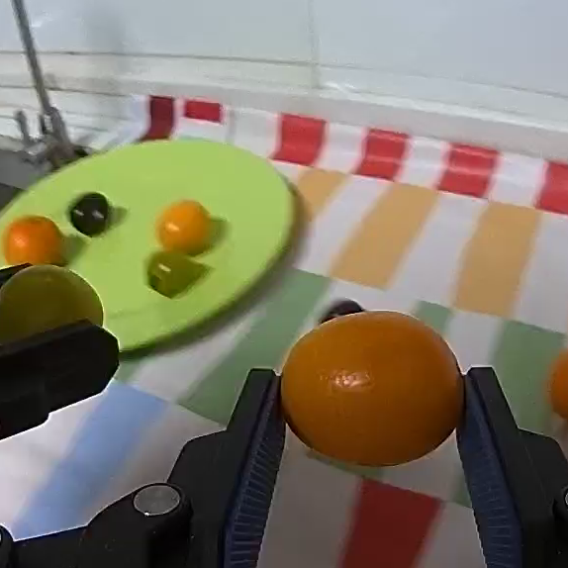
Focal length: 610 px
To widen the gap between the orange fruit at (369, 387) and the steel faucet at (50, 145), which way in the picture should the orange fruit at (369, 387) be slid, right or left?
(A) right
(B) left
A
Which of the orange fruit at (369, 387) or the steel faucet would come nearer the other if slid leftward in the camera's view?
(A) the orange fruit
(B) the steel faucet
A
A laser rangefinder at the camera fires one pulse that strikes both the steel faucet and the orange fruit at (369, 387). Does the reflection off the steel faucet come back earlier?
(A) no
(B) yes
A
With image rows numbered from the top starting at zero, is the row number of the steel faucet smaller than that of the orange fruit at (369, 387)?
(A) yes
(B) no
A
